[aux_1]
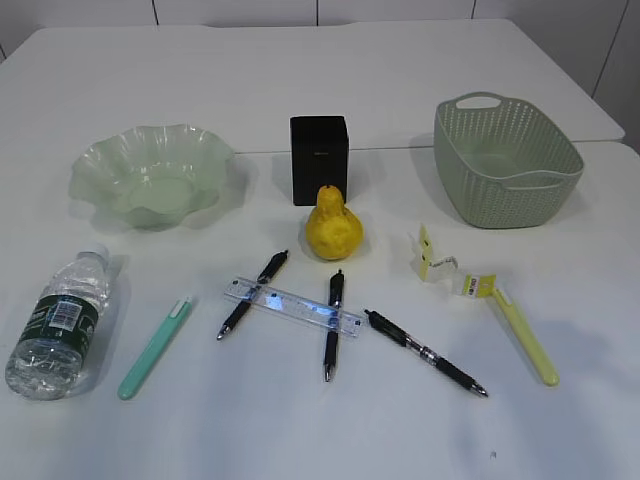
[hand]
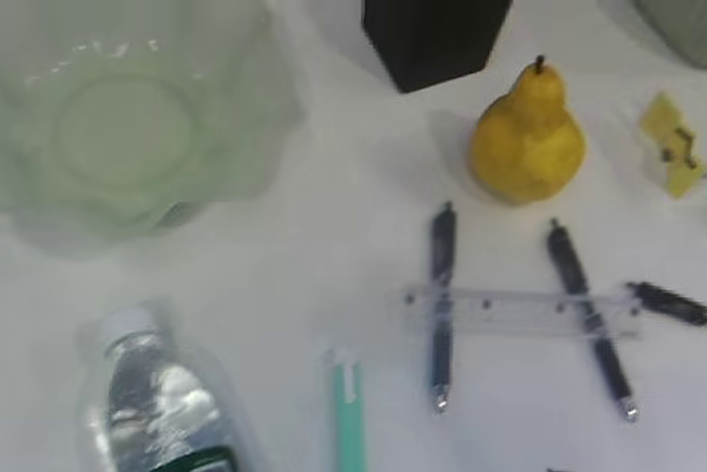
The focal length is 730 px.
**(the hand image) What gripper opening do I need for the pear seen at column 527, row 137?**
about 0.073 m

